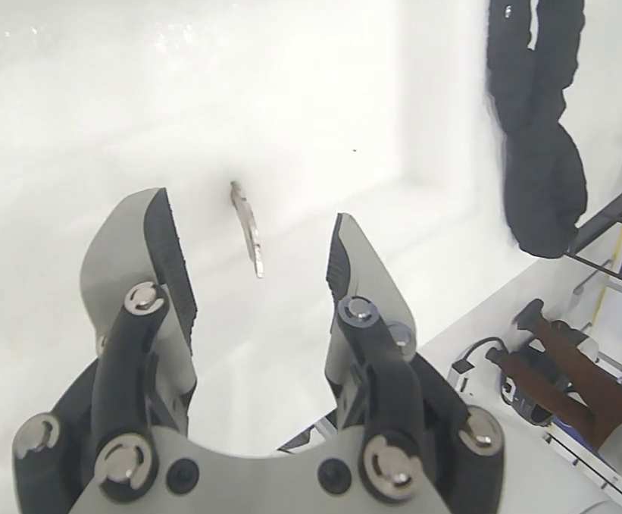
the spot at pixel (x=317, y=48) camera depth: 0.151 meters
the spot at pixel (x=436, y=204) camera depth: 0.274 meters
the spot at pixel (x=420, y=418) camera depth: 0.074 meters
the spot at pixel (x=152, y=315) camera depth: 0.082 meters
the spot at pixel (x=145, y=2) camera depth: 0.111 meters
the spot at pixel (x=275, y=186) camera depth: 0.169 meters
